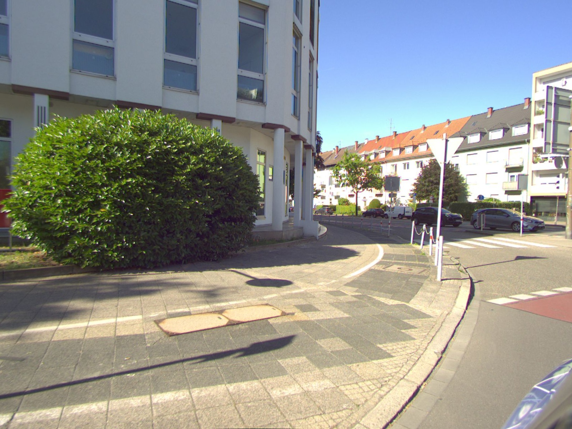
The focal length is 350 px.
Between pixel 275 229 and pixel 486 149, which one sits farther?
pixel 486 149

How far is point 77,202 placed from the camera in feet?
19.9

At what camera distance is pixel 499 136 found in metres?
51.8

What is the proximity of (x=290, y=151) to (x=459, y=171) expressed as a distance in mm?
46219

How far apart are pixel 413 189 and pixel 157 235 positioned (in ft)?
186

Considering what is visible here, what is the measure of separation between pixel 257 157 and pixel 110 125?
7647 millimetres

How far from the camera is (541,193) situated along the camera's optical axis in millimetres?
46370

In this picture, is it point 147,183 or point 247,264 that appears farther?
point 247,264

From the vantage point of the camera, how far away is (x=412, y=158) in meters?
65.9

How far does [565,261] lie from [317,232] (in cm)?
773

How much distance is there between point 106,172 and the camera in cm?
626

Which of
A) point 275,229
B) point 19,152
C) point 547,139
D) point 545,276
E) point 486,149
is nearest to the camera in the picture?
point 19,152

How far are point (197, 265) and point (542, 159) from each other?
51.6m

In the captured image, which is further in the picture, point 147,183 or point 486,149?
point 486,149

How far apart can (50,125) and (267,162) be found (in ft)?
28.4

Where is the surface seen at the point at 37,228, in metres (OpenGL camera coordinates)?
(-4.55, -0.26, -6.17)

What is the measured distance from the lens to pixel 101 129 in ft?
22.4

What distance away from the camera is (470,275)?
26.2ft

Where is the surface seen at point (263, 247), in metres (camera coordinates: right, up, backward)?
(-0.69, -0.94, -10.46)

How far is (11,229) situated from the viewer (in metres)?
6.47

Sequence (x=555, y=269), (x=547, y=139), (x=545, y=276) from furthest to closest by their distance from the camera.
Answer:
(x=547, y=139) > (x=555, y=269) > (x=545, y=276)

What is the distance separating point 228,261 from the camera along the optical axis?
315 inches

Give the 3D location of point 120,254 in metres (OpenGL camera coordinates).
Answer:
(-3.10, -0.71, -6.45)
